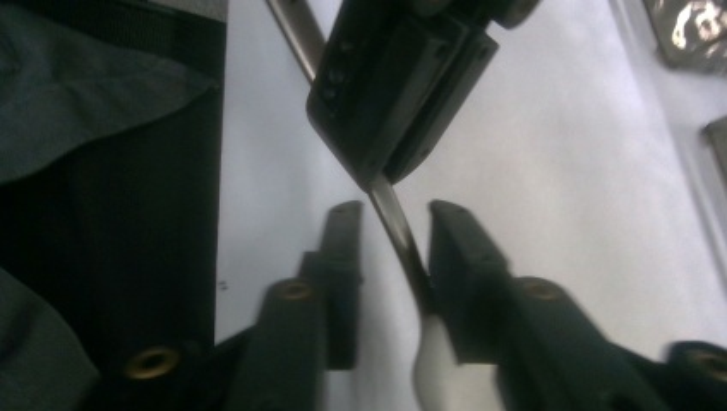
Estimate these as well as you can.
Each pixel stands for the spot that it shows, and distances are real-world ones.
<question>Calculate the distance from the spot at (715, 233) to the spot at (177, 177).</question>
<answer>approximately 270 millimetres</answer>
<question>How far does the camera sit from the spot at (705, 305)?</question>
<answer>approximately 172 millimetres</answer>
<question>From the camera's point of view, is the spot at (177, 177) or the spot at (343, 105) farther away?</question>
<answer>the spot at (177, 177)</answer>
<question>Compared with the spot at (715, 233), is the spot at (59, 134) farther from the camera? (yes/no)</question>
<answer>no</answer>
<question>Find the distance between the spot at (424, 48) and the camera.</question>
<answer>approximately 65 millimetres</answer>
